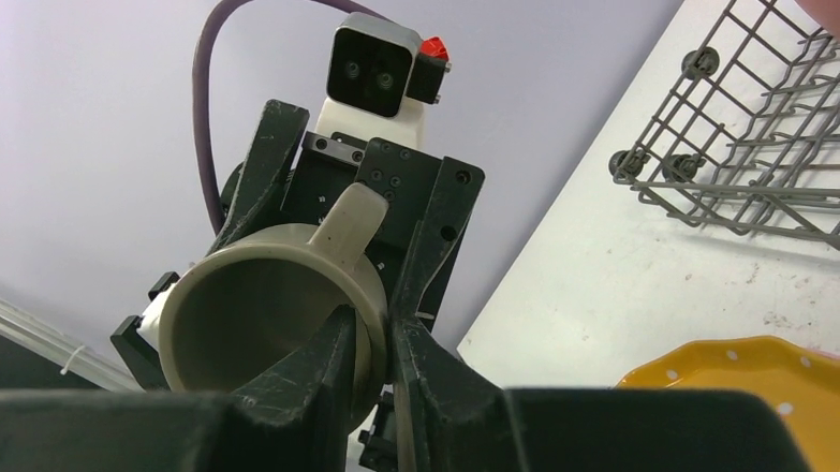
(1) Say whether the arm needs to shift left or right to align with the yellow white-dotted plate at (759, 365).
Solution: Right, that's it.
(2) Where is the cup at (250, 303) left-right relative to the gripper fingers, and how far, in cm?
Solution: About 4.2 cm to the left, I think.
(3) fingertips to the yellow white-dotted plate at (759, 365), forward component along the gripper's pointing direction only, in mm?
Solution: 49 mm ahead.
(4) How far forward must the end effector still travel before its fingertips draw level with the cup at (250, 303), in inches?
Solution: Roughly 0.3 in.
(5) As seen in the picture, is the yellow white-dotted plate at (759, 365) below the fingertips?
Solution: Yes.
